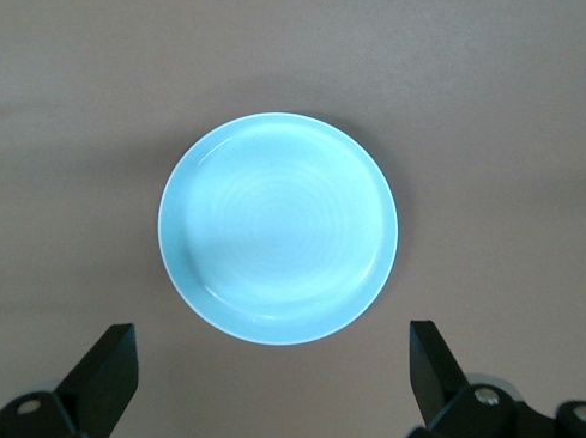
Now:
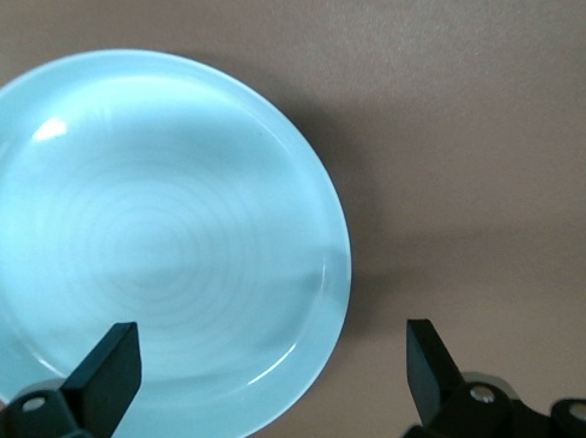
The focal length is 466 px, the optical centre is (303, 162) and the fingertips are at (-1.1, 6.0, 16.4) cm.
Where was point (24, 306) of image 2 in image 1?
[200, 257]
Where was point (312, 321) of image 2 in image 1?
[374, 263]
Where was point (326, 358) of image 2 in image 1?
[383, 283]
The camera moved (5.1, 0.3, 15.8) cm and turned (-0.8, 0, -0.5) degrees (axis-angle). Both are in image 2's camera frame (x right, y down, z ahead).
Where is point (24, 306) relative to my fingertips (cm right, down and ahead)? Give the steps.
Match in image 1: (200, 257)
Lens distortion: small
Corrected for the turn = (200, 257) rotated by (0.8, 0, 0.5) degrees = (199, 249)
Disparity in x = 199 - 24 = 175 px
Pixels from centre = 199 - 303 = -104 px
Depth = (focal length * move right - pixels from centre * move ahead) / disparity = (466 * 5.1 - (-104) * 15.8) / 175 = (2376.6 - (-1643.2)) / 175 = 4019.8 / 175 = 23.0 cm
Right of the camera ≈ -14.0 cm
Down from the camera ≈ 7.3 cm
Offset = (right, down, depth) - fingertips = (-14.0, 7.3, 23.0) - (-1.1, 6.0, 16.4) = (-12.9, 1.3, 6.6) cm
Between the fingers? no
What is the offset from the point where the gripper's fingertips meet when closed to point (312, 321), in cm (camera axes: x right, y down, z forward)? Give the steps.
Match in image 1: (374, 263)
Lens distortion: small
Corrected for the turn = (374, 263) rotated by (0.8, 0, 0.5) degrees = (373, 257)
Disparity in y = 257 - 321 = -64 px
Pixels from centre = 257 - 162 = 95 px
Depth = (focal length * move down - pixels from centre * move ahead) / disparity = (466 * 0.3 - 95 * 15.8) / (-64) = (139.8 - 1501) / (-64) = -1361.2 / (-64) = 21.3 cm
Right of the camera = (x - centre x) * depth / focal length = (312 - 303) * 21.3 / 466 = 0.4 cm
Down from the camera = (y - centre y) * depth / focal length = (321 - 162) * 21.3 / 466 = 7.3 cm
Offset = (right, down, depth) - fingertips = (0.4, 7.3, 21.3) - (-1.1, 6.0, 16.4) = (1.5, 1.3, 4.9) cm
Between the fingers? no
